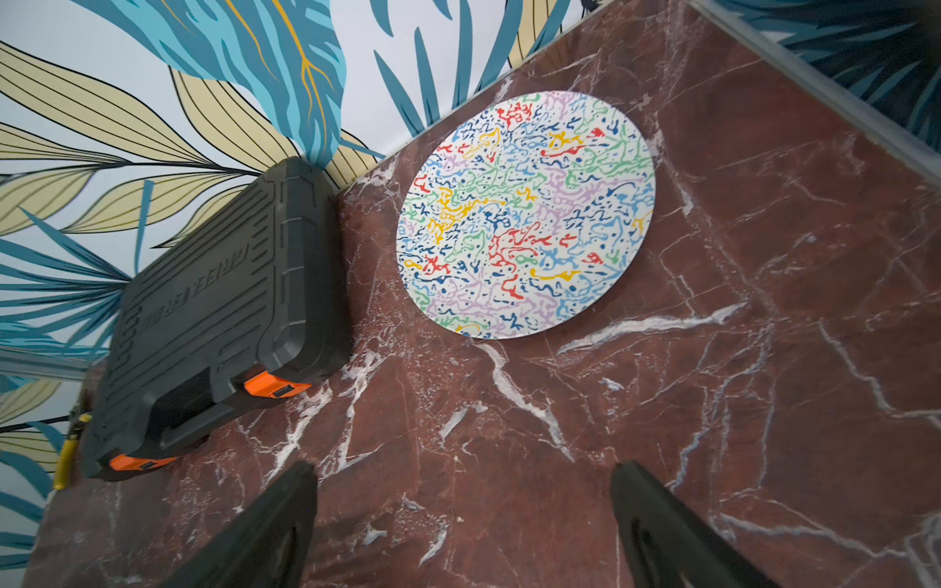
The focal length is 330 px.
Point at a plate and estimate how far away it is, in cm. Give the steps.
Pixel: (524, 214)
Endpoints: (407, 290), (644, 140)
Size in the image = √((644 - 407)² + (290 - 140)²) = 280 px
True size ≈ 25.3 cm
Distance = focal length × true size / size in the image = 330 × 25.3 / 280 = 29.8 cm
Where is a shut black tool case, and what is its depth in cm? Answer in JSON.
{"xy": [218, 315], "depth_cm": 36.7}
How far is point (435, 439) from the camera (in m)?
0.292
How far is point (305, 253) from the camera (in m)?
0.354
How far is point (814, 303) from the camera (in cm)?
21.2
